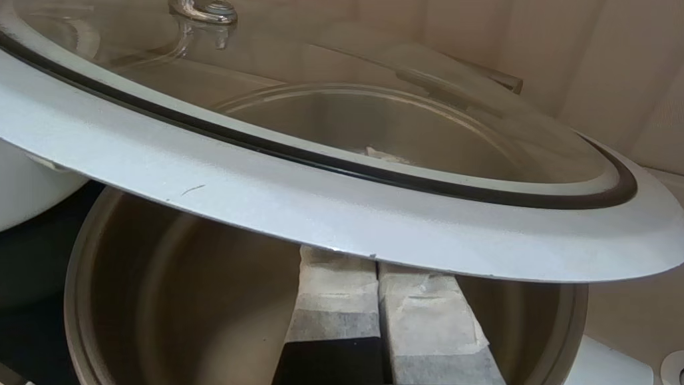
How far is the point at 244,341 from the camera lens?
0.332 m

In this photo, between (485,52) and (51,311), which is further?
(485,52)

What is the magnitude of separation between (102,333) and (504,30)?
417 mm

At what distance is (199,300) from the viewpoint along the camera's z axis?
13.75 inches

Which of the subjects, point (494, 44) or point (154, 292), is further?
point (494, 44)

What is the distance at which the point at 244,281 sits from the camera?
0.364 m

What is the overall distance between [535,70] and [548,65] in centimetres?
1.2

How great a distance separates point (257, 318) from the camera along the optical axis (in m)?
0.344

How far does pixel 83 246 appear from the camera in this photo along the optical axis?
0.282 m

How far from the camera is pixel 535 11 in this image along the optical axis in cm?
38.9

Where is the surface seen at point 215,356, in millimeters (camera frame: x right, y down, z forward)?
(-97, 124, 322)

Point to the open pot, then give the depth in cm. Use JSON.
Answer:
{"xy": [172, 311], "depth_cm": 33.6}

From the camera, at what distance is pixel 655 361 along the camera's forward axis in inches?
12.61

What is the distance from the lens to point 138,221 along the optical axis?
1.086ft

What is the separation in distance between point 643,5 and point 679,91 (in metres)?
0.087

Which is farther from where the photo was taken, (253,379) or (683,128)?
(683,128)

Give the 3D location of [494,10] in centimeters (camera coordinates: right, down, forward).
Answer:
(14.3, -17.1, 40.5)

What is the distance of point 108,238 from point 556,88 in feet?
1.382
